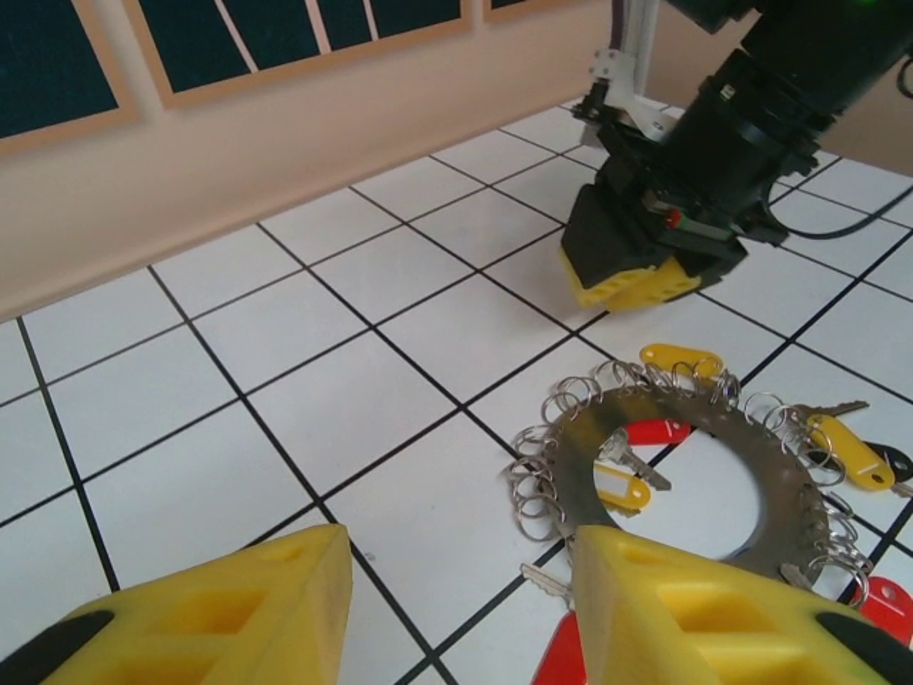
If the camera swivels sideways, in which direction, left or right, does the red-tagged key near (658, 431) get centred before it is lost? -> Right.
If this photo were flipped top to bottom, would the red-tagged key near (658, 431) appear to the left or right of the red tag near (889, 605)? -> Left.
